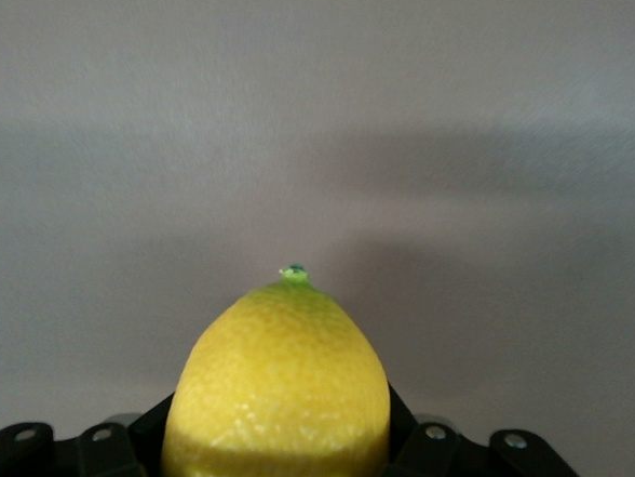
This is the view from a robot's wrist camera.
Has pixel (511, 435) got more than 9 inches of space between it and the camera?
no
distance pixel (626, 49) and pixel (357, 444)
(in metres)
about 0.205 metres
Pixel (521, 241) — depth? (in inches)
about 8.2 inches
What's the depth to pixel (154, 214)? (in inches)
about 8.6 inches
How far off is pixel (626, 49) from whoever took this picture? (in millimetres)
about 187 millimetres
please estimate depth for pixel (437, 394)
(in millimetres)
about 230 millimetres
